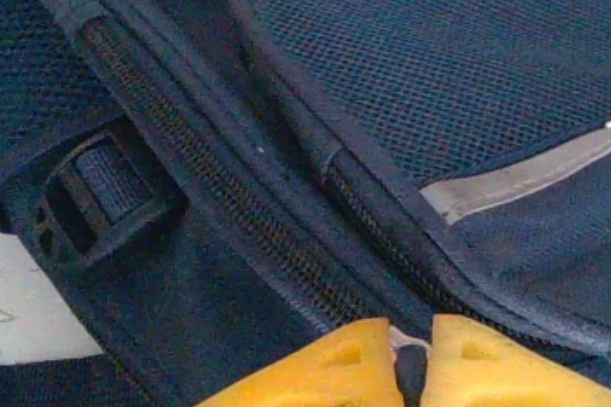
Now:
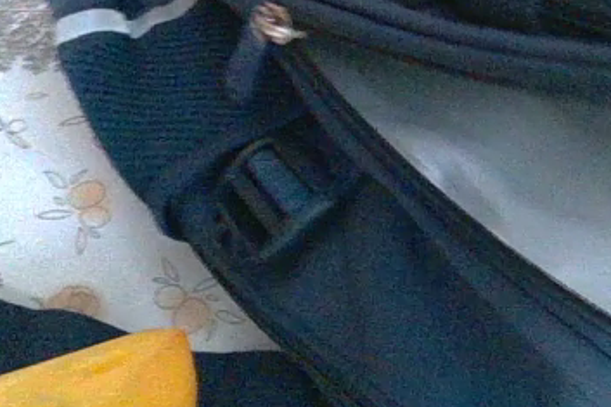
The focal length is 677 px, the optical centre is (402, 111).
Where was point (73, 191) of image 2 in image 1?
out of view
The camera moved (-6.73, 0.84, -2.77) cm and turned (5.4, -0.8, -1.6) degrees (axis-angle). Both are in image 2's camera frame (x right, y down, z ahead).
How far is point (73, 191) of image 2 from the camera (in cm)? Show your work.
In image 1: out of view, so can't triangulate
Depth ≈ 24.7 cm
